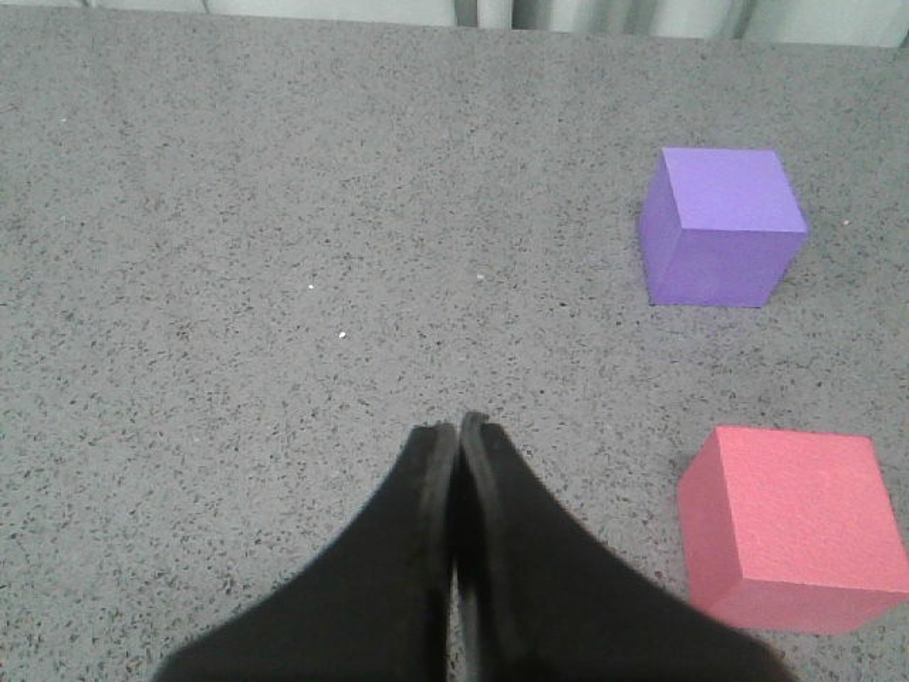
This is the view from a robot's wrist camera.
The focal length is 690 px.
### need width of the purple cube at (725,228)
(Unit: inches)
Something like 3.6 in.

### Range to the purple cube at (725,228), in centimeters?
Its depth is about 33.9 cm.

